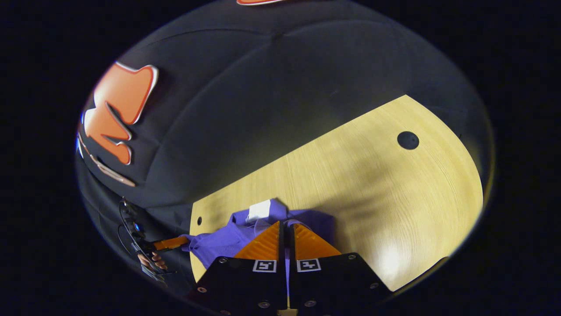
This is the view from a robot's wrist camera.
How far from the camera would you say the garment seen at (219, 241) is? Write numbers in words.
Twenty-two centimetres.
How far from the camera would you say the tag seen at (259, 210) is? Write numbers in words.
Thirty-four centimetres.
How far from the camera would you say the point at (289, 116) is? Write numbers in words.
Twenty-eight centimetres.
How far from the camera would you say the point at (252, 106) is? Write numbers in words.
Twenty-three centimetres.
How far from the camera would you say the point at (196, 229) is? Write numbers in words.
Fifty centimetres.
How far from the camera would you say the point at (224, 192) is? Write numbers in words.
Fifty-one centimetres.
The point at (214, 228) and the point at (231, 111): which one is nearer to the camera?
The point at (231, 111).
